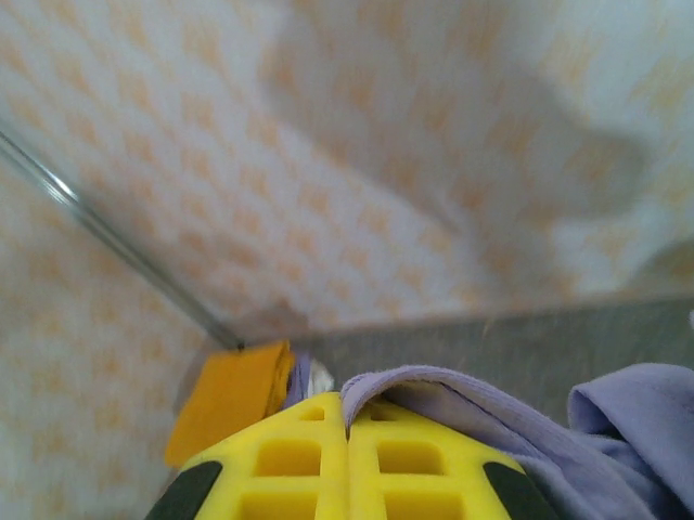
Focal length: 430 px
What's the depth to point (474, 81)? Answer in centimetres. 45 centimetres
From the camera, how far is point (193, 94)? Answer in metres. 0.55 metres
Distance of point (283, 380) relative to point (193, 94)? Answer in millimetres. 446 millimetres
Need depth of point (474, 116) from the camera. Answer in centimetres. 47 centimetres
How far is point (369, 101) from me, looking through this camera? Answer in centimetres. 49 centimetres
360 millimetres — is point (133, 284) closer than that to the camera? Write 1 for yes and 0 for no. 0
